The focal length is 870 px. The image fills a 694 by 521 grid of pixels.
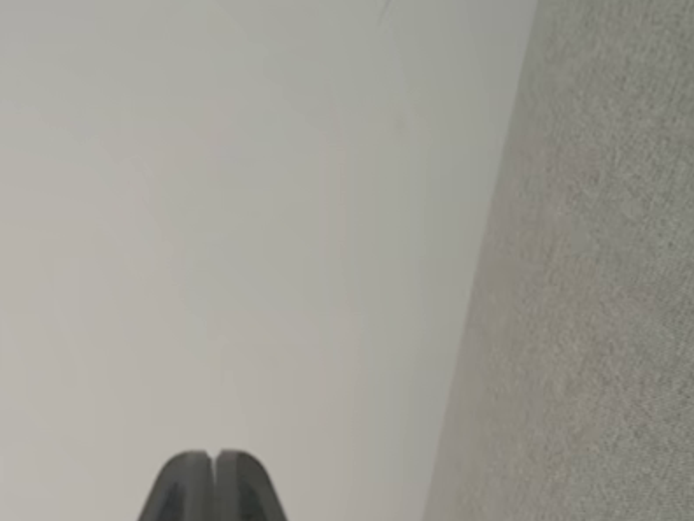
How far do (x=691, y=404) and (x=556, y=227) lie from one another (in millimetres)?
98

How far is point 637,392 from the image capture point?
0.816ft

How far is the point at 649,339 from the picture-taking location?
0.804ft

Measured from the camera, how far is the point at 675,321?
0.233 meters

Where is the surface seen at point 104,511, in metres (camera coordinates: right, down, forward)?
(-0.203, 0.211, 0.696)

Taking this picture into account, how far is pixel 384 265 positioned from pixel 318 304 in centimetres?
5.6

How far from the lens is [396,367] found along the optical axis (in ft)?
2.242

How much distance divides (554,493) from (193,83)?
36.6 cm

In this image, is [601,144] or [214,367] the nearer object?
[601,144]

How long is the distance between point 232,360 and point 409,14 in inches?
10.85

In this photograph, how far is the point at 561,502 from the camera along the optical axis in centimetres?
28.9

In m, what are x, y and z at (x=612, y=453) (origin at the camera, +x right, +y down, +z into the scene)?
(0.075, 0.056, 0.260)

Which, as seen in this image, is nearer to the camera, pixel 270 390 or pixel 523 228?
pixel 523 228

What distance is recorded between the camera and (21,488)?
0.671m

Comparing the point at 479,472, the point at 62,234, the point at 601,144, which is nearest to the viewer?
the point at 601,144

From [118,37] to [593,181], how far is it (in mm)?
352

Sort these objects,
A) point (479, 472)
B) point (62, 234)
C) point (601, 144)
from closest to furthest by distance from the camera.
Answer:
point (601, 144) < point (479, 472) < point (62, 234)

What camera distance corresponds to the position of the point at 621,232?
0.262 meters

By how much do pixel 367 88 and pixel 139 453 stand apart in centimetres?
33.3

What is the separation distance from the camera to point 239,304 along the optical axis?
0.636 m

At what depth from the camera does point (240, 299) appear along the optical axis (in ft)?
2.078

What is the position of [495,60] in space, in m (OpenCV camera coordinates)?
(0.091, -0.126, 0.583)
